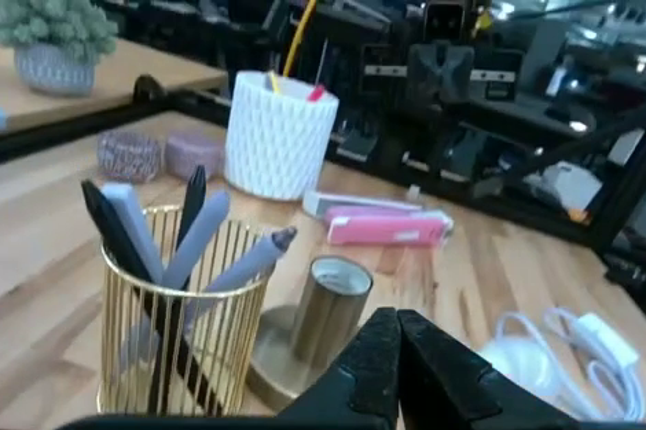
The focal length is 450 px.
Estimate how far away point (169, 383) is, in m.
0.201
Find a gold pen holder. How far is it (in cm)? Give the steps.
Location: (175, 378)
Edge pixels: (103, 314), (257, 319)
Size in pixels = √((257 - 103)² + (319 - 314)²) = 154 px
True size ≈ 6.8 cm
Depth = focal length · true size / size in pixels = 450 · 6.8 / 154 = 19.9 cm
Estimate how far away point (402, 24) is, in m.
0.518
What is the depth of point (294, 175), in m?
0.509
